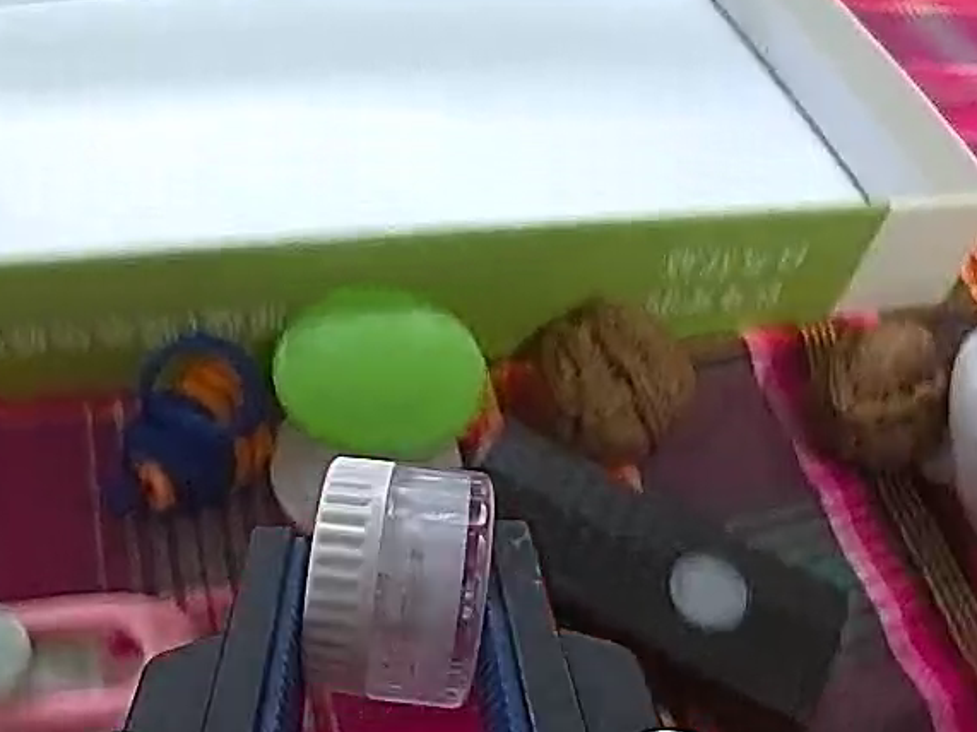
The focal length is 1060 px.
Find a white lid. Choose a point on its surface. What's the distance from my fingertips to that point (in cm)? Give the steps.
Where the fingertips would meet: pixel (382, 564), depth ≈ 13.1 cm
White lid: pixel (399, 582), depth ≈ 10.4 cm
Ahead = object depth - fingertip depth = 10.4 - 13.1 = -2.7 cm
Right of the fingertips ≈ 0.2 cm
Down from the fingertips ≈ -0.5 cm
Total distance = √(ahead² + right² + down²) = √((-2.7)² + 0.2² + (-0.5)²) = 2.8 cm
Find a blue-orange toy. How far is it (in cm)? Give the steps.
Pixel: (195, 425)
Opposite edges: (183, 515), (216, 335)
Span in the image = √((216 - 183)² + (515 - 335)²) = 183 px
Actual span ≈ 3.1 cm
Depth = focal length × actual span / span in the image = 1060 × 3.1 / 183 = 18.0 cm
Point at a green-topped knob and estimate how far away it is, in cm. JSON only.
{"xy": [380, 365], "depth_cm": 16.5}
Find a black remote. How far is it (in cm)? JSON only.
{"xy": [668, 582], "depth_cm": 15.0}
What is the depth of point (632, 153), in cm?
25.7
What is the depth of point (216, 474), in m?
0.167
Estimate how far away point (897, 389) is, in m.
0.181
